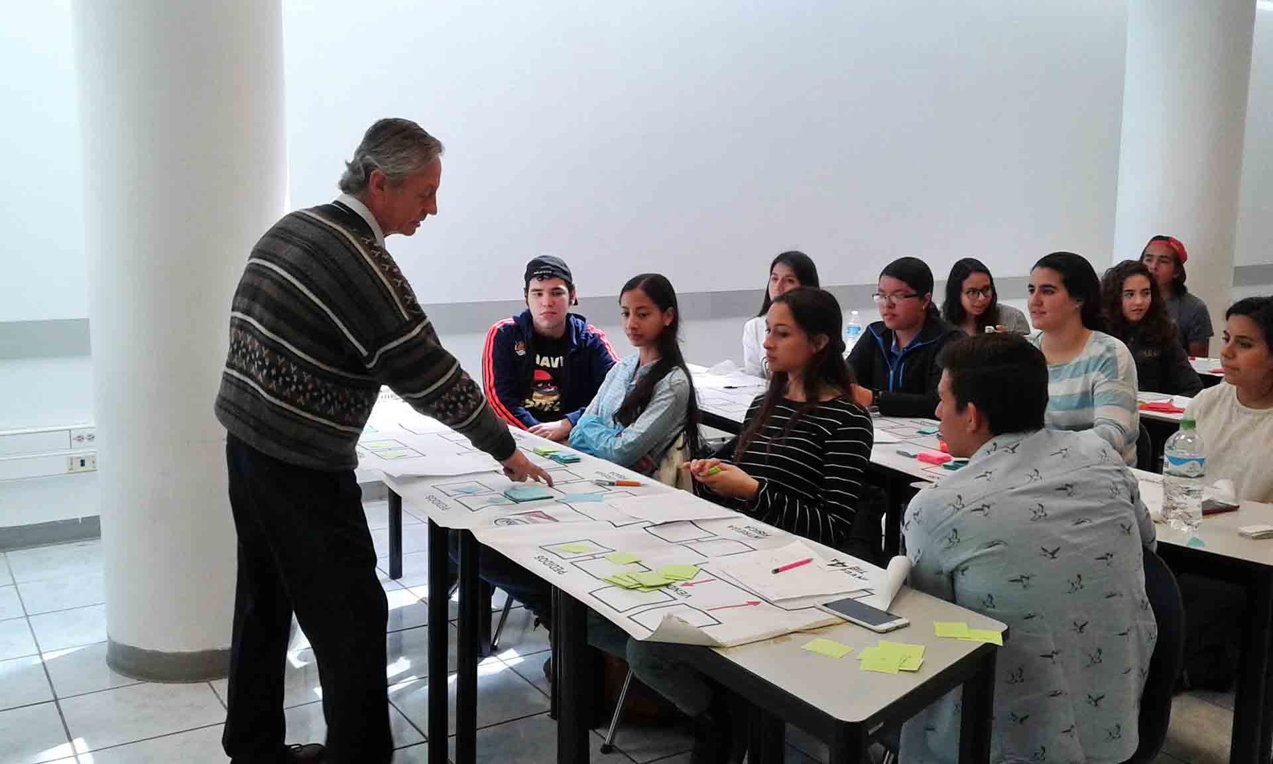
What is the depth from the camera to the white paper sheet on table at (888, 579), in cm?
190.6
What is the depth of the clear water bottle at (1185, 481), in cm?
256.6
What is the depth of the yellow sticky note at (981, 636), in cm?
174.7
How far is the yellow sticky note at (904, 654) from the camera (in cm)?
167.4
